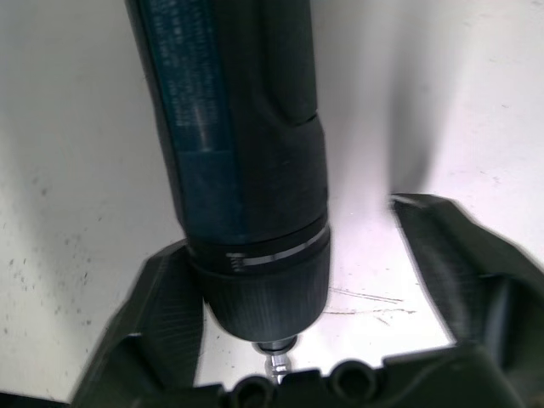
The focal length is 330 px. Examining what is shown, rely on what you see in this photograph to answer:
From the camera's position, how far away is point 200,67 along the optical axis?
62mm

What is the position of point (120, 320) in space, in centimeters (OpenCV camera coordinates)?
(-3.1, 2.5, 6.7)

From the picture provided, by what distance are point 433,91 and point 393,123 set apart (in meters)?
0.01

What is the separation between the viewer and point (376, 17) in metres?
0.08

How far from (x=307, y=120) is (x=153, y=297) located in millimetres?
52

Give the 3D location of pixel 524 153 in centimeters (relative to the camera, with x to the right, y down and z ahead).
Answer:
(7.2, -1.3, 9.4)

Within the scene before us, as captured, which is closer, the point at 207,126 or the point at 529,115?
the point at 207,126

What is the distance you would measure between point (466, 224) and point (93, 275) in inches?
4.99

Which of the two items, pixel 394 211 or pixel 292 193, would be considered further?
pixel 394 211

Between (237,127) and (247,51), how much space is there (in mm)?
14

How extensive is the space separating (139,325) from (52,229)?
3.00 inches

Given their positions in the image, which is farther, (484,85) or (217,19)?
(484,85)

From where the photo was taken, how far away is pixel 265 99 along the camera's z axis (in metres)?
0.07

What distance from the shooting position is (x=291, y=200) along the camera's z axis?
0.249 feet

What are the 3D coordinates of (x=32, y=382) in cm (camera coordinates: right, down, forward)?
(-11.5, 8.7, 15.7)

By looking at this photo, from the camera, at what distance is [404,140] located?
0.10 meters

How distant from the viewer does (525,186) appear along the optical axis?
0.322ft

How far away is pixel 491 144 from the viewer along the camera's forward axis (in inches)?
3.70

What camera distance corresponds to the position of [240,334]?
0.09 metres

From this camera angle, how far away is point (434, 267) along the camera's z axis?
79 millimetres

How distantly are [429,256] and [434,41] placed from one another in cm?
5.4
